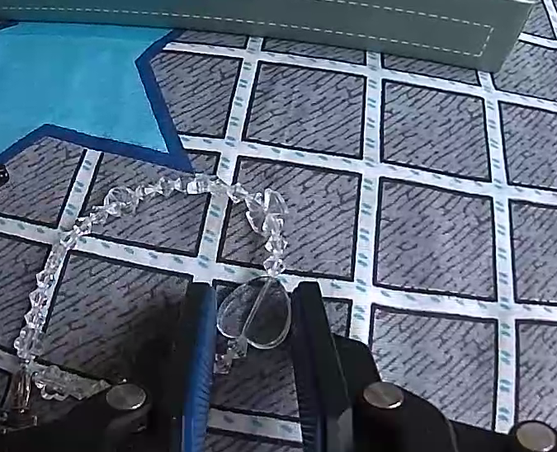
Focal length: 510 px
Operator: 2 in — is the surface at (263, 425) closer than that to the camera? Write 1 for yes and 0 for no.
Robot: 0
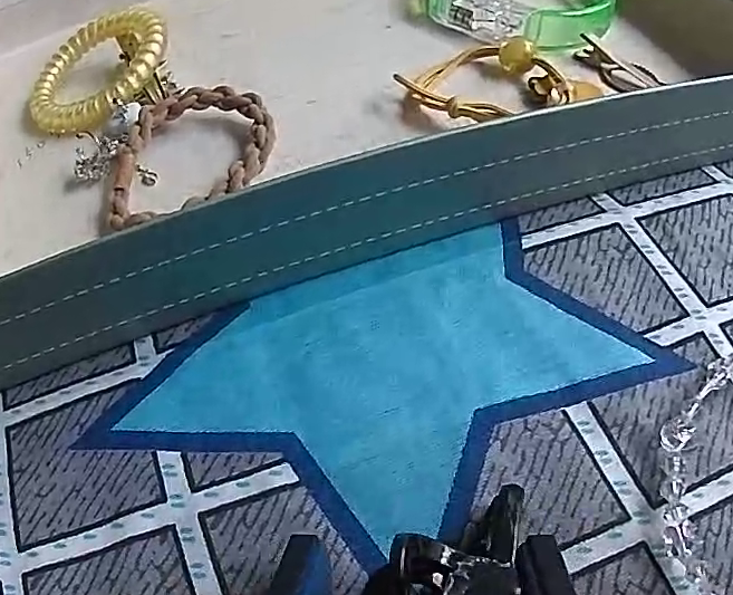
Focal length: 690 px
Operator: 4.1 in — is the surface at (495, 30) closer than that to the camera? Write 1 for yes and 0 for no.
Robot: 0
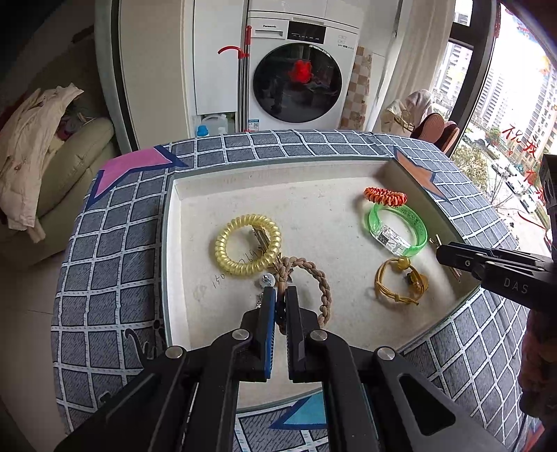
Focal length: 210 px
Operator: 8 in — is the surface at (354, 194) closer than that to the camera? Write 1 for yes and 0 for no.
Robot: 0
